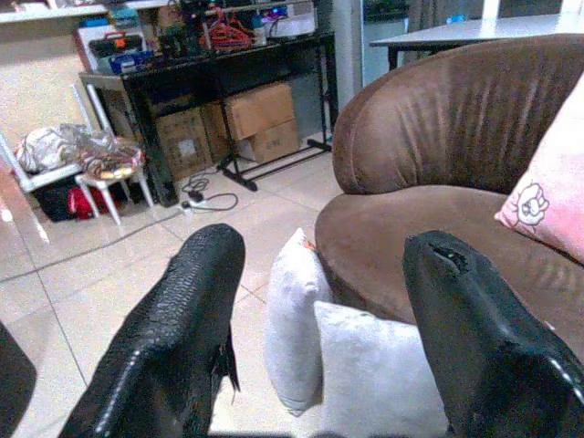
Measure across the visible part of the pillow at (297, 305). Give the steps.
True size ≈ 42.3 cm
Edges: (287, 406), (305, 237)
Size in the image = √((305 − 287)² + (406 − 237)²) = 170 px
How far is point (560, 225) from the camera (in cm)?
69.0
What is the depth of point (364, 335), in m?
0.652
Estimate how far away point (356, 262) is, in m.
0.818
